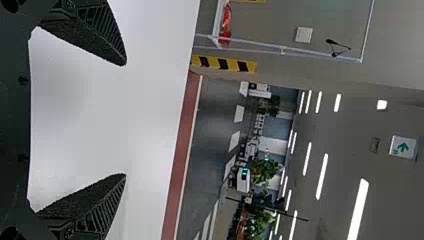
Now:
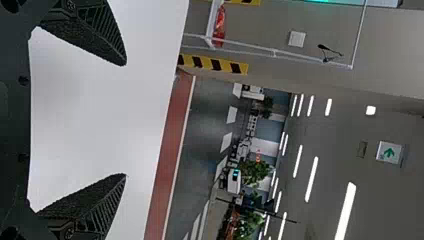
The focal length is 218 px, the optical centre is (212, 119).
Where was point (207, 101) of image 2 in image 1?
[215, 100]
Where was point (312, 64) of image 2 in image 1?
[320, 60]
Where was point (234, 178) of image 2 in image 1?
[243, 177]
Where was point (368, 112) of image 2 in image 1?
[379, 107]
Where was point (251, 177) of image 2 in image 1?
[260, 176]
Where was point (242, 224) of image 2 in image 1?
[252, 223]
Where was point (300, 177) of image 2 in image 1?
[310, 175]
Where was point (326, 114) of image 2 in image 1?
[335, 110]
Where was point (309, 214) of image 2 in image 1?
[320, 212]
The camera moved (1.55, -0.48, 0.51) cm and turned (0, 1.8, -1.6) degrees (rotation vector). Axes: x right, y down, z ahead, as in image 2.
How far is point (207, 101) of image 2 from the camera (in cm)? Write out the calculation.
Same point in image 1: (215, 100)
Lens distortion: small
Corrected for the turn = (215, 100) rotated by (0, -1.8, 1.6) degrees = (209, 100)
Shift in x = 209 − 207 = 2 px, too small to triangulate
Depth by eye ≈ 412.0 cm
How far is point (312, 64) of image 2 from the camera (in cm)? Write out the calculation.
Same point in image 1: (320, 60)
Lens distortion: small
Corrected for the turn = (320, 60) rotated by (0, -1.8, 1.6) degrees = (313, 64)
Shift in x = 313 − 312 = 1 px, too small to triangulate
Depth by eye ≈ 183.8 cm
